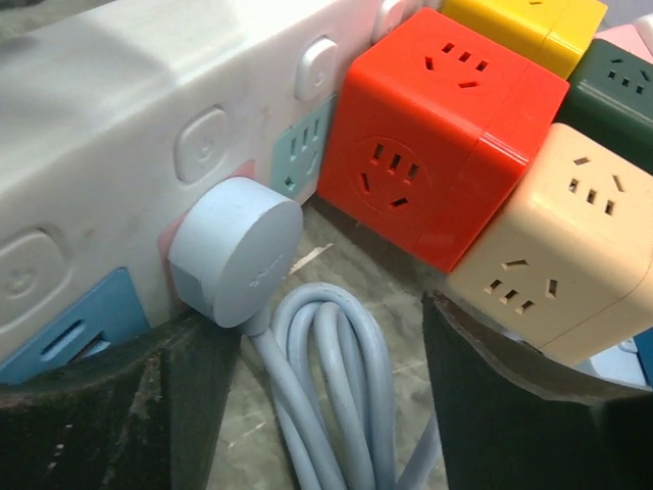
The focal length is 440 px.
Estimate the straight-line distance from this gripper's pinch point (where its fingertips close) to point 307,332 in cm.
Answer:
2.4

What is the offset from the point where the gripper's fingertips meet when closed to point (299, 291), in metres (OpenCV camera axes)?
(-0.011, 0.000, 0.020)

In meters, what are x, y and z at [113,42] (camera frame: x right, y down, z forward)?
(-0.039, -0.037, 0.081)

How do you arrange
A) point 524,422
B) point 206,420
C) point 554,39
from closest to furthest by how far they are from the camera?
point 524,422 < point 206,420 < point 554,39

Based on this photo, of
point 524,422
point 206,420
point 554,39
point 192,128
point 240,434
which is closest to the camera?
point 524,422

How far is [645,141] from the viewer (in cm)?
17.3

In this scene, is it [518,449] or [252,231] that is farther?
[252,231]

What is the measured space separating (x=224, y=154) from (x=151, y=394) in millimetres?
53

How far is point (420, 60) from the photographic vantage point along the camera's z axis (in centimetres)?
13.8

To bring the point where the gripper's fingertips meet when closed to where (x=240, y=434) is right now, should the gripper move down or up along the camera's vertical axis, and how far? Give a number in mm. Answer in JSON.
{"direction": "down", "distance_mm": 43}

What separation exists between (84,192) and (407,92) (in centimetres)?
9.1

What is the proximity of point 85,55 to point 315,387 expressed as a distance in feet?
0.412

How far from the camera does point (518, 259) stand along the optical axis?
141 mm

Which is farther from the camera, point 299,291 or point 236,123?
point 299,291

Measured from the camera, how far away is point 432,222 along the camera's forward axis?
5.94 inches

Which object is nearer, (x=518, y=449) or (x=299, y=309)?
(x=518, y=449)

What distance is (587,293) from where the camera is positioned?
0.443 feet

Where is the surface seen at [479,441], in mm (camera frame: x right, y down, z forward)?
(30, 38, 85)

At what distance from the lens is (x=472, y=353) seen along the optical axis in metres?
0.089

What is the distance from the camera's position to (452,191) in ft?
0.454

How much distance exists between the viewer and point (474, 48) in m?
0.148

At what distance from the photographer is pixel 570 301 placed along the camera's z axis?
14.0cm

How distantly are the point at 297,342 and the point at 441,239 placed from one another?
64 millimetres

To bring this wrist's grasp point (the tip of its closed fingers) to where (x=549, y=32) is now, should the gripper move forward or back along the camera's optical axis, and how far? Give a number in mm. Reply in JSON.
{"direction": "forward", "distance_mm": 19}

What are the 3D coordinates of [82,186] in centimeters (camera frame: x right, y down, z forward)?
(-4.0, -1.0, 7.3)

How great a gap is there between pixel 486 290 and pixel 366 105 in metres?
0.078

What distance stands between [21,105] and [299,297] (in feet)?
0.371
